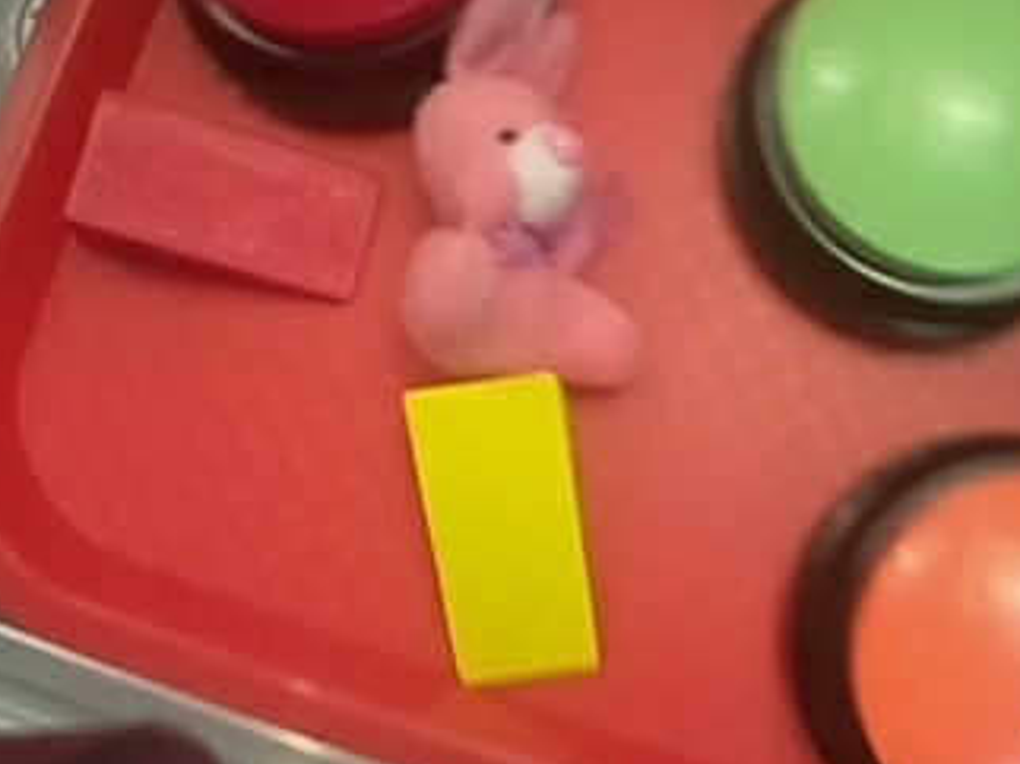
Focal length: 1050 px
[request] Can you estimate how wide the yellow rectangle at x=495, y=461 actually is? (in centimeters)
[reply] It measures about 3cm.
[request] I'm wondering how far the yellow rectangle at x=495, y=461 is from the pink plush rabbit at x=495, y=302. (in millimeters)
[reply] They're about 32mm apart.
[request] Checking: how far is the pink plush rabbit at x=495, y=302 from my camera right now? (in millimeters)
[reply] I'd say 191mm.
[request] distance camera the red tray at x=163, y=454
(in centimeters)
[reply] Roughly 22cm from the viewpoint.
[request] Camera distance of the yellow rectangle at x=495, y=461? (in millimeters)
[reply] I'd say 203mm.
